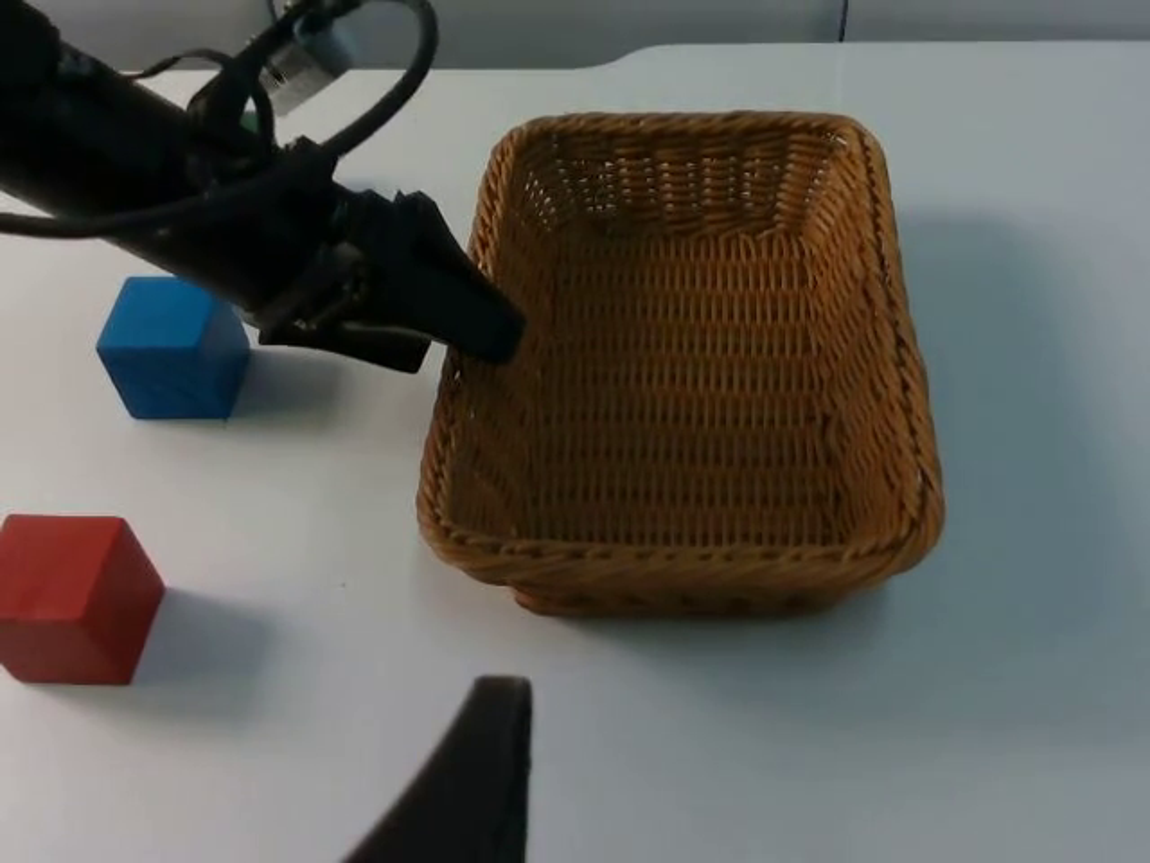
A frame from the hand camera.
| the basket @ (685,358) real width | 20 cm |
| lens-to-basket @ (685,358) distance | 54 cm |
